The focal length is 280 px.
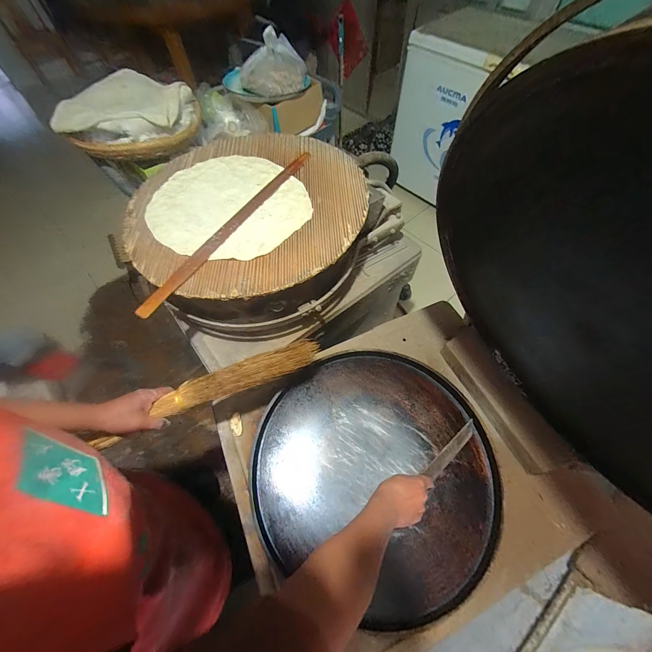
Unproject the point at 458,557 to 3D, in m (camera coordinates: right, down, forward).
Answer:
(0.256, 0.445, 0.547)

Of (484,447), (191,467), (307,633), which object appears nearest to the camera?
(307,633)

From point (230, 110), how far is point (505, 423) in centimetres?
155.5

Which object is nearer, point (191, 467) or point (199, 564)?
point (199, 564)

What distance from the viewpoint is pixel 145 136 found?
0.908m

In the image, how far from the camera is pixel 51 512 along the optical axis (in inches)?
8.96

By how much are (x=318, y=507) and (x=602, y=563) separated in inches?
24.71

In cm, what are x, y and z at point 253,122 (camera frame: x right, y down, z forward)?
(-31.9, -89.7, 125.0)

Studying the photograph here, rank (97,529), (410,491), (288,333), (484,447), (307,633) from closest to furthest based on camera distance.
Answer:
(97,529) < (307,633) < (410,491) < (484,447) < (288,333)

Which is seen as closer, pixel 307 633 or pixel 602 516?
pixel 307 633

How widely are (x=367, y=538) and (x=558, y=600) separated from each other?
0.574 metres

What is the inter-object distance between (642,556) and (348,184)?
111.4cm

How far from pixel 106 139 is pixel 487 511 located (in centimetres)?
146.4

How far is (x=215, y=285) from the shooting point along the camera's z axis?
640 millimetres

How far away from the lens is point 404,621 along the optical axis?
0.503 m

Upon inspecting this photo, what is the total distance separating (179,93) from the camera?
0.995 m

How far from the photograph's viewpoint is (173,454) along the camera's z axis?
4.471 feet

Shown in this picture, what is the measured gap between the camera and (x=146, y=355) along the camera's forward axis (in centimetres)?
166.5

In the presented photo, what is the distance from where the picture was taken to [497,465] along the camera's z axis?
0.609m

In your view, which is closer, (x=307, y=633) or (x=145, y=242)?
(x=307, y=633)

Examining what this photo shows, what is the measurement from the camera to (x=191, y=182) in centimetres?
80.7

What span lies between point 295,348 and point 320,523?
14.34 inches

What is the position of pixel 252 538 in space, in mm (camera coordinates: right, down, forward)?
(-158, 453, 607)
